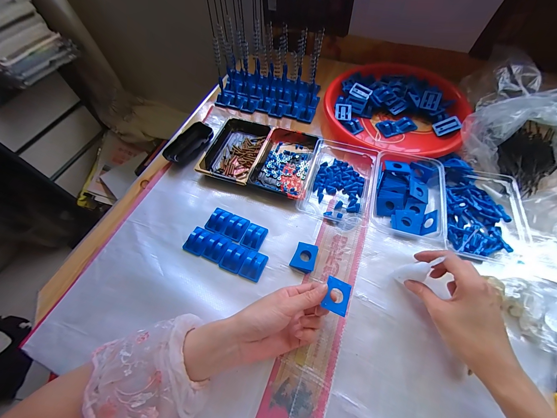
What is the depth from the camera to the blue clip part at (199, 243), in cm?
39.6
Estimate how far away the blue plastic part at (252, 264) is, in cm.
37.5
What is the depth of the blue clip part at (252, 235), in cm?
39.7
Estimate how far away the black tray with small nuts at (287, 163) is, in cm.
46.8
